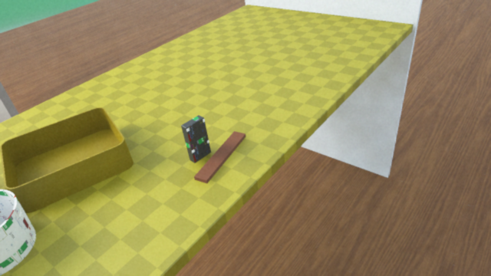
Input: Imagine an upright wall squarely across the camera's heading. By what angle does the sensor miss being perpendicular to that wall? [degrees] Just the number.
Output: 54
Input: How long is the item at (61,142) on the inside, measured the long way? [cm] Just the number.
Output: 23.0
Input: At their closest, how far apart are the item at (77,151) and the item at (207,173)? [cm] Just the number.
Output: 16.1
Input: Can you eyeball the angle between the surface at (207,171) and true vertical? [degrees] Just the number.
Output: 89
